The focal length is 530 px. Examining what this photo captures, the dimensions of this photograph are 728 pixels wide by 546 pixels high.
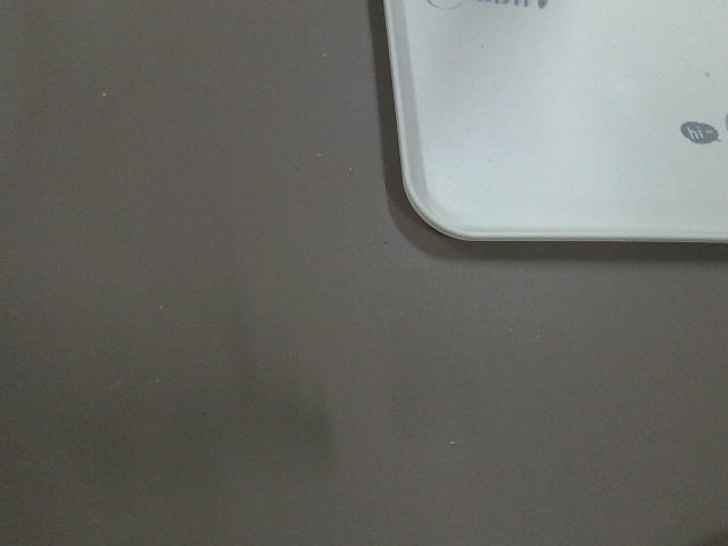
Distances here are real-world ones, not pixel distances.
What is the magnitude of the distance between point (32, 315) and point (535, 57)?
0.30 metres

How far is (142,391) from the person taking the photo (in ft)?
0.72

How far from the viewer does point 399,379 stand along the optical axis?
24.2cm

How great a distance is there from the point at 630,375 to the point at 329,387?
6.03 inches

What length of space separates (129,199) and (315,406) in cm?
12.8

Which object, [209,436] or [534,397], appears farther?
[534,397]

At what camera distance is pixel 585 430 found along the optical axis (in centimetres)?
25.2

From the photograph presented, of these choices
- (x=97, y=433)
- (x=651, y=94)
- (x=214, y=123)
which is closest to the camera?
(x=97, y=433)

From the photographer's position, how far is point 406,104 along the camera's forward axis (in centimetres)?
29.1

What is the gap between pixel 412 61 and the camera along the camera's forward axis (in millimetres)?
302

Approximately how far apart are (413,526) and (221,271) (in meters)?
0.14

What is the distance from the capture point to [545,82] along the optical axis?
12.52 inches

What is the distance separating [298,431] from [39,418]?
10.2cm

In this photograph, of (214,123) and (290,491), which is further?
(214,123)

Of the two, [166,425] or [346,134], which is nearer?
[166,425]

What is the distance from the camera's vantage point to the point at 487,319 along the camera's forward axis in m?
0.26

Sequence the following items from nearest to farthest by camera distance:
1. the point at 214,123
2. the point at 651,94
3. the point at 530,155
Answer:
the point at 214,123
the point at 530,155
the point at 651,94

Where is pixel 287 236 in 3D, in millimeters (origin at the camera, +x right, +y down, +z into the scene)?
(-37, -19, 255)

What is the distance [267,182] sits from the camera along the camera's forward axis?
0.860 ft

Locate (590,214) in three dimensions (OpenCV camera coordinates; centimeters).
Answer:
(12.5, -3.4, 29.2)

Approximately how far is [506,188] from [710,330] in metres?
0.13

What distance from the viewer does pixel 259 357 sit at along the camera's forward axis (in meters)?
0.23

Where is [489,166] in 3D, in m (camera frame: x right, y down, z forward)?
(0.068, -0.060, 0.289)
